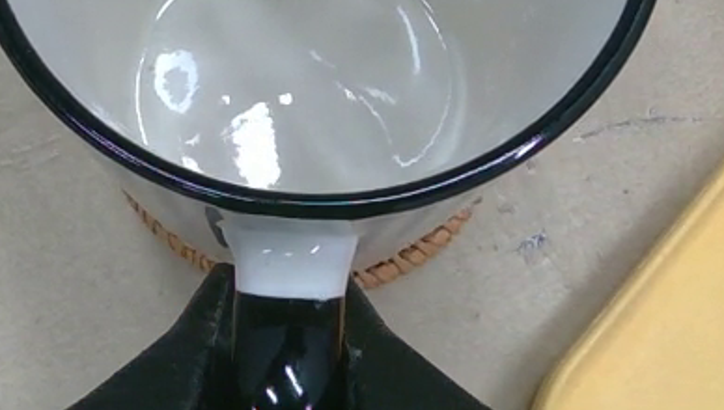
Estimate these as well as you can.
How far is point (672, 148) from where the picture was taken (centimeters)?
21.5 centimeters.
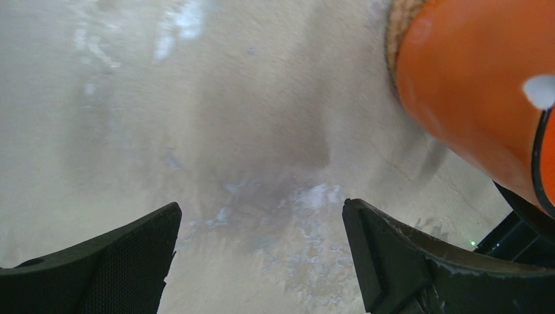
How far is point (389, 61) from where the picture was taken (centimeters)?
14.9 centimeters.
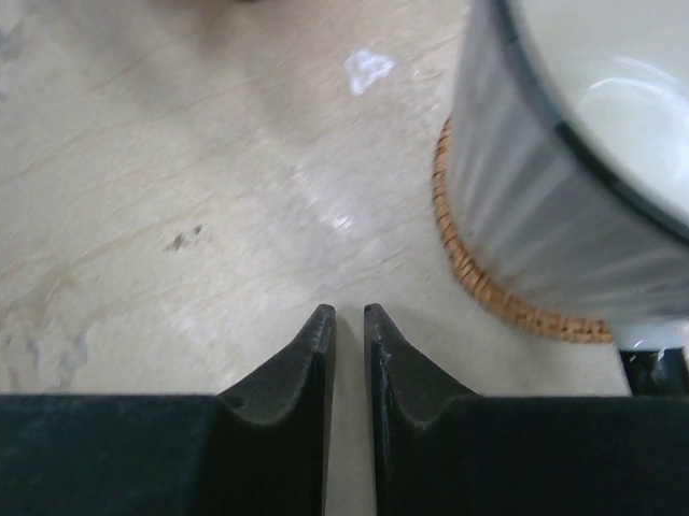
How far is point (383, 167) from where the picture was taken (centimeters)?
16.1 centimeters.
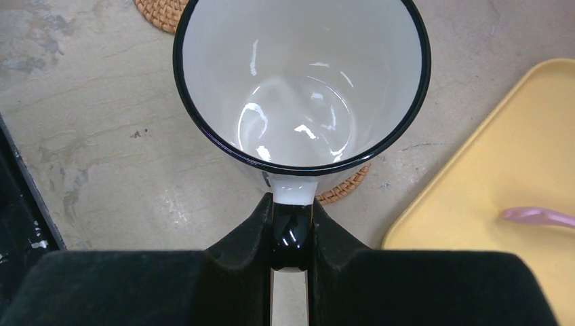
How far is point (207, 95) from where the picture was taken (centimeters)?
12.0 centimeters.
